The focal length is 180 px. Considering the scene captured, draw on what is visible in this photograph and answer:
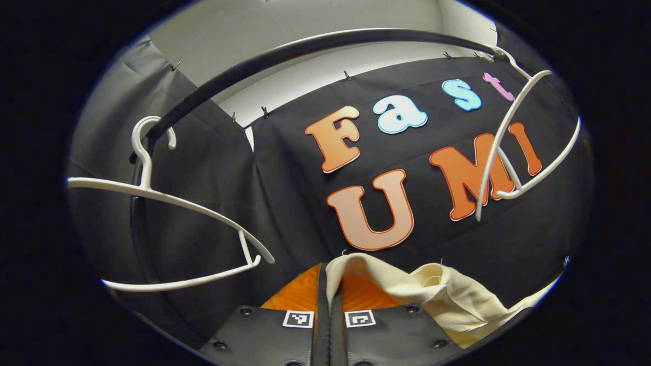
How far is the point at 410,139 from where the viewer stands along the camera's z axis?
24.79 inches

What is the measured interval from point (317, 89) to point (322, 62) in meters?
0.779

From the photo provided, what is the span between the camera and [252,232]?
65.2 cm

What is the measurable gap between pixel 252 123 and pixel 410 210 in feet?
3.580

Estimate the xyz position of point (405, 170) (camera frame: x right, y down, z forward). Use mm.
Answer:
(310, -54, 625)

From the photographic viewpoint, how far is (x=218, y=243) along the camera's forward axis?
48.1 cm

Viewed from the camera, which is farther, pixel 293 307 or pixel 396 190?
pixel 396 190

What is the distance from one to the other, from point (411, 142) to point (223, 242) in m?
0.828

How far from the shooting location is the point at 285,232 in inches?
29.27

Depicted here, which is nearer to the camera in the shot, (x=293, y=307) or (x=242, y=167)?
(x=293, y=307)

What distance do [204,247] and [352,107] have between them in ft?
2.912

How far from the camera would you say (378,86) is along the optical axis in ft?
2.377

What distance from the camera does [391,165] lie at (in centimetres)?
65.2

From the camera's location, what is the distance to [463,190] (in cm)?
51.8

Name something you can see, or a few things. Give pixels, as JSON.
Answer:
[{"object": "white hanger", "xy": [502, 130]}, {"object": "cream garment", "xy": [444, 295]}, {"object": "black rail", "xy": [318, 43]}]

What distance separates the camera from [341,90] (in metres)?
0.804

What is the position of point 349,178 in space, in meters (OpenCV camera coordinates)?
(0.099, -0.019, 0.717)
